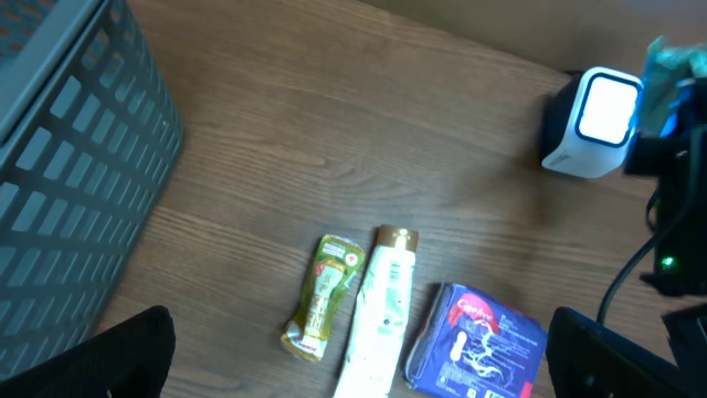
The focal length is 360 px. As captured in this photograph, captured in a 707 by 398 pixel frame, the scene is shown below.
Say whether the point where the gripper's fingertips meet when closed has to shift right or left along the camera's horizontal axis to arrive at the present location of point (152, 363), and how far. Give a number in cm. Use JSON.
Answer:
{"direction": "left", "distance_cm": 4.6}

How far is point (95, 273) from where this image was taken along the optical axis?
344mm

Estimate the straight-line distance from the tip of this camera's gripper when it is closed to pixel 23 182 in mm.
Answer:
231

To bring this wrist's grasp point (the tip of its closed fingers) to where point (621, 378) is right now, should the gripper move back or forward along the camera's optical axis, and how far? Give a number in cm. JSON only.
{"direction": "back", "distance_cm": 2.9}

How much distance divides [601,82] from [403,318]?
383 mm

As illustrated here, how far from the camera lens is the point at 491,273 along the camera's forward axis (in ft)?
1.535

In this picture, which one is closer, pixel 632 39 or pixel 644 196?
pixel 632 39

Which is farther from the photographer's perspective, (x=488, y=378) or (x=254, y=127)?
(x=254, y=127)

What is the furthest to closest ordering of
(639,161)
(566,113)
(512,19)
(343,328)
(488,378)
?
(512,19)
(566,113)
(343,328)
(488,378)
(639,161)

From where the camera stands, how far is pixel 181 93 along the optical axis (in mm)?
474

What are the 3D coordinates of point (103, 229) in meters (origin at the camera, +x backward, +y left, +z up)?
(-0.325, 0.230, -0.027)

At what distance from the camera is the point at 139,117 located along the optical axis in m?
0.311

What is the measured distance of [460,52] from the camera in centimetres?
53.7

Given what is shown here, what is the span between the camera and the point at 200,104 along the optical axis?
0.473 metres

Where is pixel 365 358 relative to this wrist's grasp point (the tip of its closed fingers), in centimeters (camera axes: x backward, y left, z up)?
(-29.8, -1.2, -14.1)

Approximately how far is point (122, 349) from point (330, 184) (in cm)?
40.1

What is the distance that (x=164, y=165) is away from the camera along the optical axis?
16.03 inches

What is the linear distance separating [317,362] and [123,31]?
1.223 feet

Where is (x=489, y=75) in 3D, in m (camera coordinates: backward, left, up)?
(-0.533, -0.201, 0.186)

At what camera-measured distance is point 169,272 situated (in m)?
0.425

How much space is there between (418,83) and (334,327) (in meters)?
0.353

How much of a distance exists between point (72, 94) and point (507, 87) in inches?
20.46

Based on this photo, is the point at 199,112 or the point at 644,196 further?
the point at 644,196

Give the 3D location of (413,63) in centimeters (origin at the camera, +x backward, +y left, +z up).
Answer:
(-52.3, -8.6, 19.9)

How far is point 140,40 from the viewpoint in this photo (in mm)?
279

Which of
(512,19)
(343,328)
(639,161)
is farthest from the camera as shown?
(512,19)

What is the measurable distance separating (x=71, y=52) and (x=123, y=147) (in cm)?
11.7
